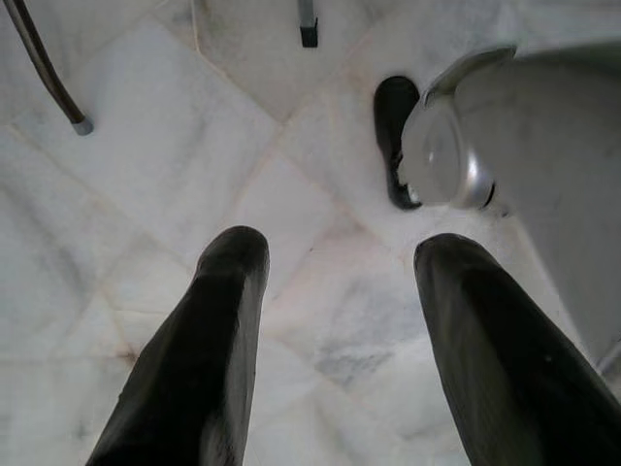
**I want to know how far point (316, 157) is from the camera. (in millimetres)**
Looks like 608 mm.

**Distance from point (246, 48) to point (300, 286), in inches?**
approx 14.8 in

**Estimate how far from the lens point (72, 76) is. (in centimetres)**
Somewhere near 60.9 cm.

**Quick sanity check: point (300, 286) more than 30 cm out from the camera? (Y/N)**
Y

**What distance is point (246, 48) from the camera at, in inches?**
Depth: 22.8 in.

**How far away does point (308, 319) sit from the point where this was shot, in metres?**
It's about 0.672 m away.

